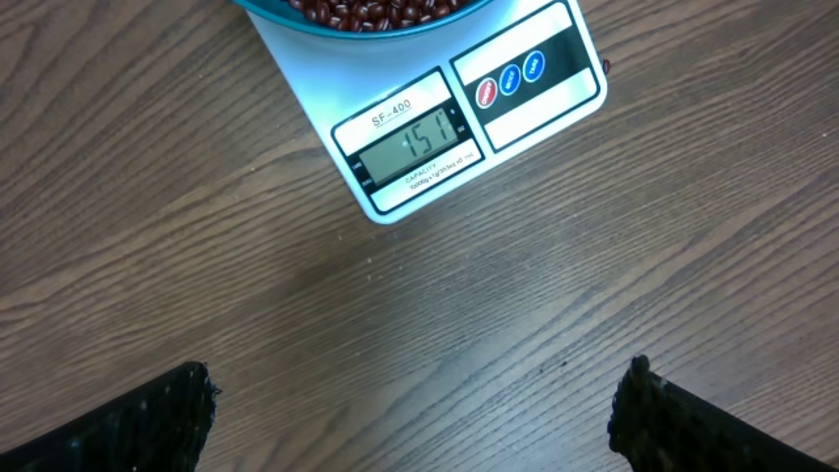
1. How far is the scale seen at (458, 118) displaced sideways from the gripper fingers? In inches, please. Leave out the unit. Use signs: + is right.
0.8
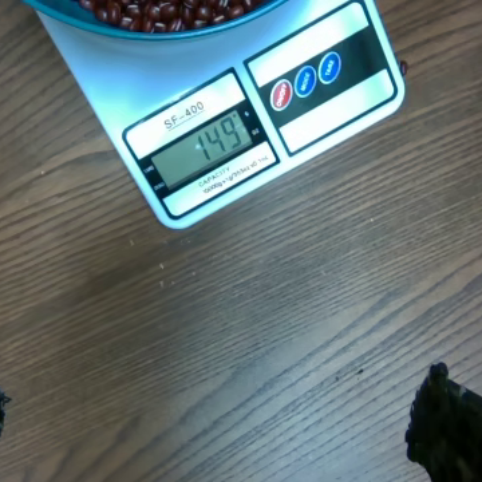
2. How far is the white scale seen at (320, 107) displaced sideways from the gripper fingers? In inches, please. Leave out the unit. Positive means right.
2.2
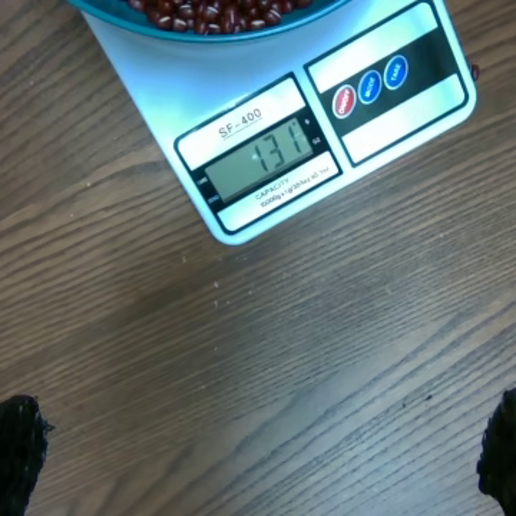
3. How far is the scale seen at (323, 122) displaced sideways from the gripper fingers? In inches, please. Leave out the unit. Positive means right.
1.0
